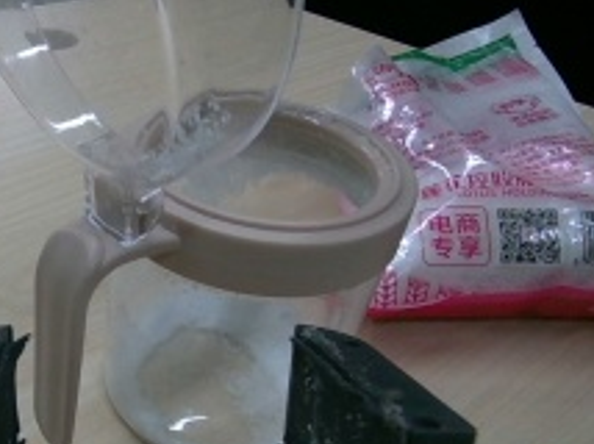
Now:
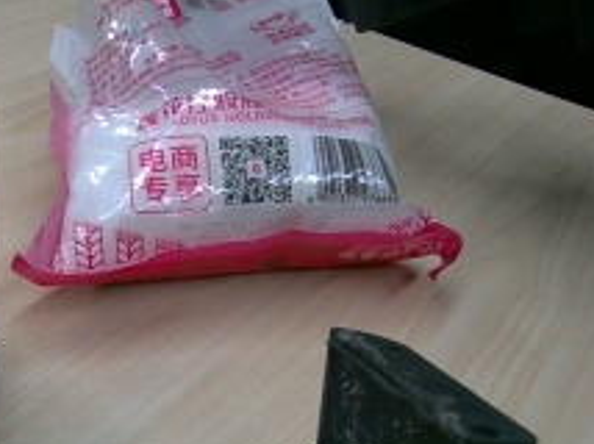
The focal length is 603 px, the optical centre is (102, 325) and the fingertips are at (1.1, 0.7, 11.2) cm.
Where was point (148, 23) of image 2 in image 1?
[421, 111]
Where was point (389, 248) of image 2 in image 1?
out of view
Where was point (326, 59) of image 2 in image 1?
[573, 142]
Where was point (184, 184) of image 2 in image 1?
[467, 244]
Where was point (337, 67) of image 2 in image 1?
[585, 149]
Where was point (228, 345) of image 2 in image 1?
[494, 375]
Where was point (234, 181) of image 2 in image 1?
[510, 244]
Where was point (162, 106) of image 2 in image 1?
[444, 181]
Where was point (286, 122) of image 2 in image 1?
[554, 198]
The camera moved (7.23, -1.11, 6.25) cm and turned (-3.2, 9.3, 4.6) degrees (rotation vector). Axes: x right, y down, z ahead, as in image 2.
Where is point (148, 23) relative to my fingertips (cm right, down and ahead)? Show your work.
In image 1: (421, 111)
Lens distortion: small
Without the rotation = (421, 111) rotated by (3.2, -9.3, -4.6) degrees = (292, 68)
Disparity in x = 292 - 148 = 144 px
Pixels from centre = 292 - 102 = 190 px
Depth = (focal length * move right - pixels from centre * move ahead) / disparity = (603 * 7.23 - 190 * 6.25) / 144 = (4359.69 - 1187.5) / 144 = 3172.19 / 144 = 22.0 cm
Right of the camera = (x - centre x) * depth / focal length = (148 - 102) * 22.0 / 603 = 1.7 cm
Down from the camera = (y - centre y) * depth / focal length = (23 - 325) * 22.0 / 603 = -11.0 cm
From the fingertips = (right, down, depth) - fingertips = (1.7, -11.0, 22.0) - (1.1, 0.7, 11.2) = (0.6, -11.7, 10.8) cm
Is that point where the fingertips would close? no
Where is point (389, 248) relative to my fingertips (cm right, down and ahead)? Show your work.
In image 1: out of view, so can't triangulate
Depth: about 19.8 cm
Right of the camera = (x - centre x) * depth / focal length = (389 - 102) * 19.8 / 603 = 9.4 cm
Down from the camera = (y - centre y) * depth / focal length = (248 - 325) * 19.8 / 603 = -2.5 cm
From the fingertips = (right, down, depth) - fingertips = (9.4, -2.5, 19.8) - (1.1, 0.7, 11.2) = (8.3, -3.2, 8.6) cm
Is that point where the fingertips would close? no
